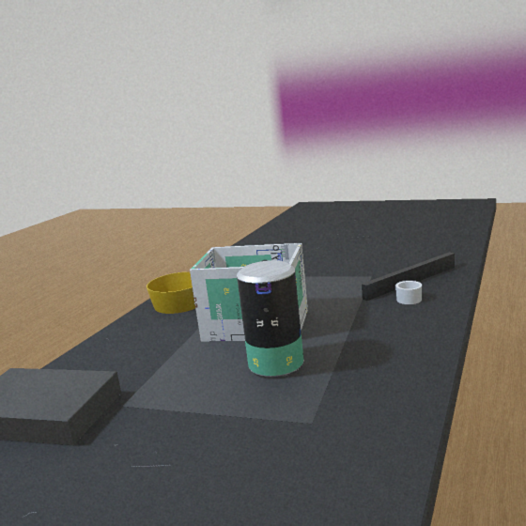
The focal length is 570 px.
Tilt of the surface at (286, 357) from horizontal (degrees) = 90
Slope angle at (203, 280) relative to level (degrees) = 90
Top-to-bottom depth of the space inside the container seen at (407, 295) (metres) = 0.017
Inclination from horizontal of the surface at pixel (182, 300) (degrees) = 80
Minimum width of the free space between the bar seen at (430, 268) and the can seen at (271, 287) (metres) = 0.188
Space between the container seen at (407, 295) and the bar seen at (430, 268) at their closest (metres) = 0.024
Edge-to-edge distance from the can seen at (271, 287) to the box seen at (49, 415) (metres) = 0.149
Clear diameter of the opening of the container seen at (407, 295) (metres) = 0.030
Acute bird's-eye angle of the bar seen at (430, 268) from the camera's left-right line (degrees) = 33
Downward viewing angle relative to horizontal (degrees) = 17
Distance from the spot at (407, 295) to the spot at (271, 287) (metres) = 0.274
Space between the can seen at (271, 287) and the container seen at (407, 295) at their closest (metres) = 0.204
